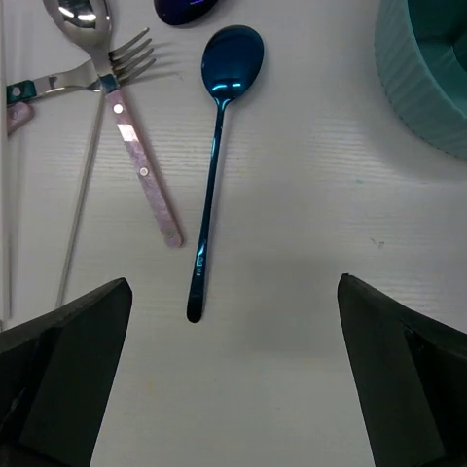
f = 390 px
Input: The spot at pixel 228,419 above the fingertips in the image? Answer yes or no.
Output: No.
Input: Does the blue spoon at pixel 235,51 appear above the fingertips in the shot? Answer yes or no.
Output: Yes.
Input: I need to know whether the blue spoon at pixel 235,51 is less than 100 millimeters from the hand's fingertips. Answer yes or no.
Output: No.
